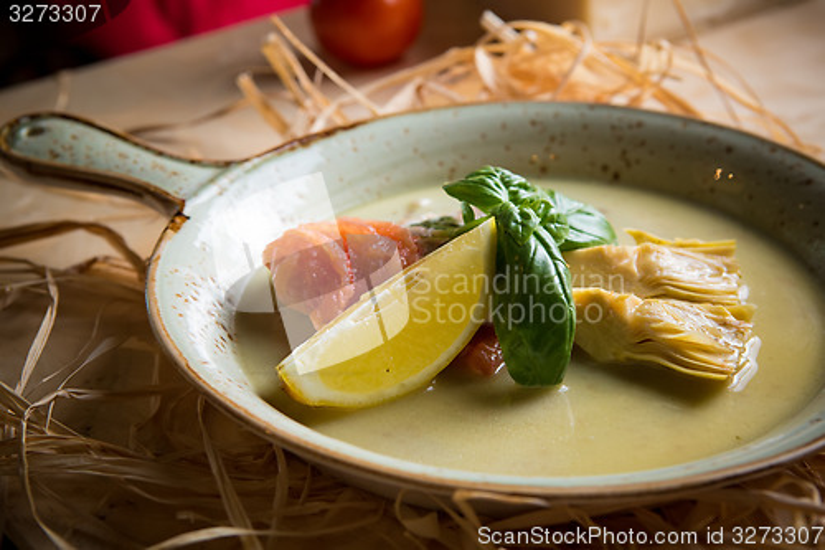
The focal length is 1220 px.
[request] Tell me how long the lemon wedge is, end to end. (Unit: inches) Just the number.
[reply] 2.7
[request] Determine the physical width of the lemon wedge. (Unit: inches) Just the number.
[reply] 1.2
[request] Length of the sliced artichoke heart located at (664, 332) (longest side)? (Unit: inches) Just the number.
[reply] 2.0
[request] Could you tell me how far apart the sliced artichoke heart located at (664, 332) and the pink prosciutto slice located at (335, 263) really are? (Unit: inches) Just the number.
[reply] 4.0
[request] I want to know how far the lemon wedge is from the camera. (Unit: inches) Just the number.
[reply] 13.6
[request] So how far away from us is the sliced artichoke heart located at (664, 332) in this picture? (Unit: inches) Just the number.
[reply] 13.8
